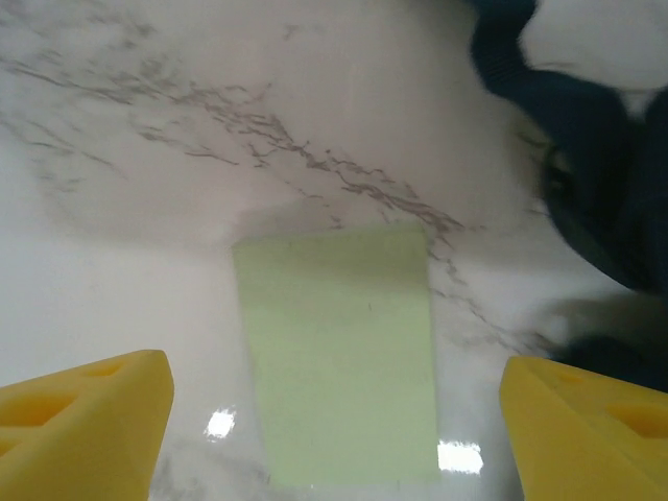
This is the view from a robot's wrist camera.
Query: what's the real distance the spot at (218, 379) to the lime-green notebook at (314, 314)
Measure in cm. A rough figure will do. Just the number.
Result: 4
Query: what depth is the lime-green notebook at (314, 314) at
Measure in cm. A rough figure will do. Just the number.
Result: 12
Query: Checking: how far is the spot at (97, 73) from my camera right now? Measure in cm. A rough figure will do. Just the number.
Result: 11
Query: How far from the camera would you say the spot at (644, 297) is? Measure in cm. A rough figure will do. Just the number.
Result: 11
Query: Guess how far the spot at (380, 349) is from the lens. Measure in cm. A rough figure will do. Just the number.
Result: 12
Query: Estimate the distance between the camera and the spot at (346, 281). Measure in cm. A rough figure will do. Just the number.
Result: 12
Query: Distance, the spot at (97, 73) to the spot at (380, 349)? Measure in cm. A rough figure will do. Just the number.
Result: 11
